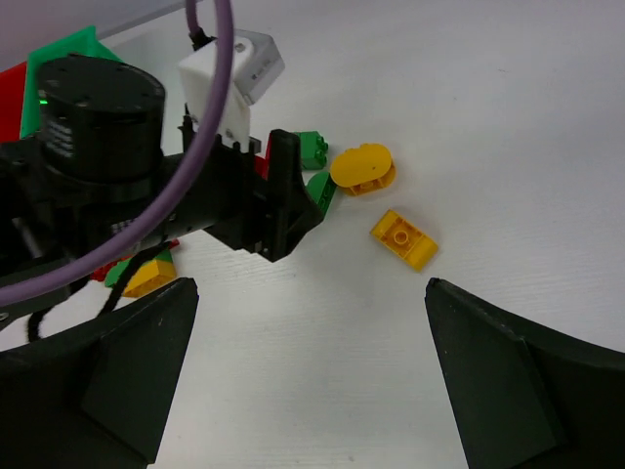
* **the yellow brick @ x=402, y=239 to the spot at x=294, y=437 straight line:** 0.22 m
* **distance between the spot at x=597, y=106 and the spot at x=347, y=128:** 0.24 m
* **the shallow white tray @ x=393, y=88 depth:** Not visible
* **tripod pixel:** Tripod not visible
